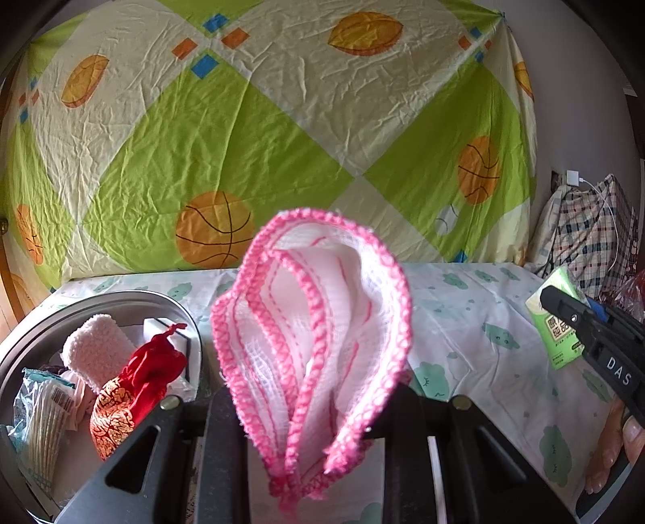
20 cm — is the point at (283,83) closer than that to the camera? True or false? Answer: false
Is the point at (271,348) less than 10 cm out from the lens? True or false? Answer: true
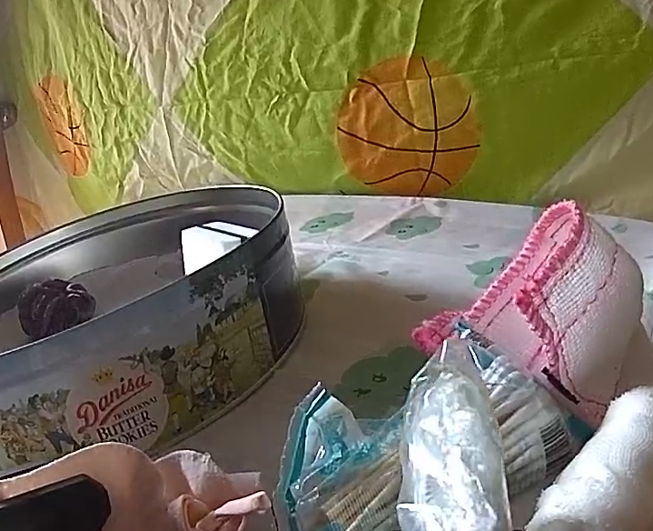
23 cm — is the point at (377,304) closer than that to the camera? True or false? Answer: false
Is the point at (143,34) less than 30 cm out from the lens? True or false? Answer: false
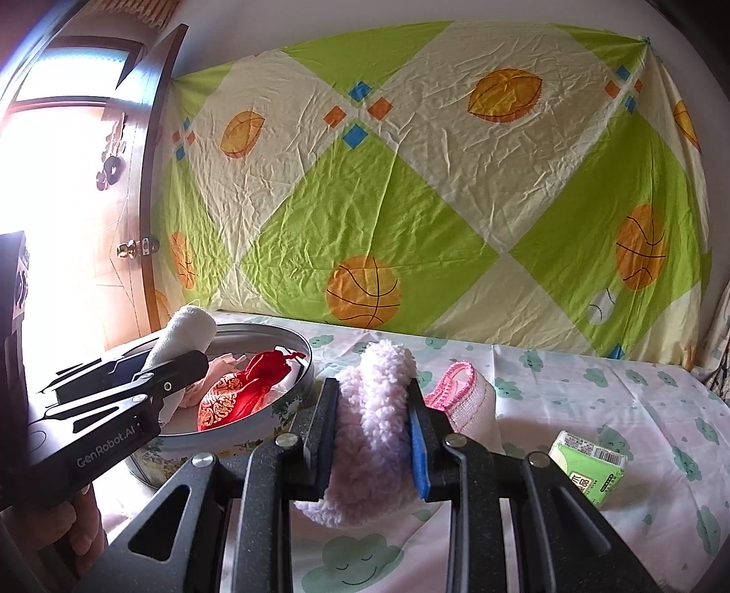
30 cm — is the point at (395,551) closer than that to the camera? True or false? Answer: true
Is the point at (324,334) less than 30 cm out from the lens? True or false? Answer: false
